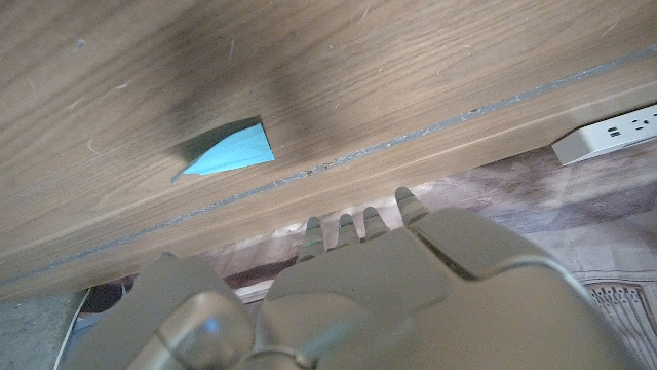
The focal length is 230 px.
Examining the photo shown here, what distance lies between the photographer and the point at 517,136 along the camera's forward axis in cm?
37.7

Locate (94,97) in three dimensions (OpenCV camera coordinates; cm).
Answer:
(-12.9, -4.9, 12.9)

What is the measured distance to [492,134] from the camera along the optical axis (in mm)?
343

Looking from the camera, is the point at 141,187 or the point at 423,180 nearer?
the point at 141,187

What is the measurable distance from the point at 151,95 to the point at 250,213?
280 mm

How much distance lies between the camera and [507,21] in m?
0.15

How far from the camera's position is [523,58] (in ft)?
0.64

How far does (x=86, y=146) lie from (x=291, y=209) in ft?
0.99

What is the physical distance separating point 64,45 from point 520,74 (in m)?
0.33

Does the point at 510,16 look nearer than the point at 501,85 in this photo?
Yes

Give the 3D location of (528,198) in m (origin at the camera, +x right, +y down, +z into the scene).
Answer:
(0.405, 0.014, 0.452)

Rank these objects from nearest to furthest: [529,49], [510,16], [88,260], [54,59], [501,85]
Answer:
[54,59] → [510,16] → [529,49] → [501,85] → [88,260]

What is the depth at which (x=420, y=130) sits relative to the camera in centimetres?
27.3

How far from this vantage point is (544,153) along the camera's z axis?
1.563 ft

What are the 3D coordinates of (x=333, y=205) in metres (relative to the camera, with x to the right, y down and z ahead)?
(0.020, 0.027, 0.486)

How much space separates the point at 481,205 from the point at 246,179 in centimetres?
48.7

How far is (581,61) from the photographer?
221 mm

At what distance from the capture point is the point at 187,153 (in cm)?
19.8

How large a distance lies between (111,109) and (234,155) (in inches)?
3.53

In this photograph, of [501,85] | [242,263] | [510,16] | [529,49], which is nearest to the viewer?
[510,16]

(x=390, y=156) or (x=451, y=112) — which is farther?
(x=390, y=156)

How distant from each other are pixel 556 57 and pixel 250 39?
0.26 m

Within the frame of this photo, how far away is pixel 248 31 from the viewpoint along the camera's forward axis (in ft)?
0.38
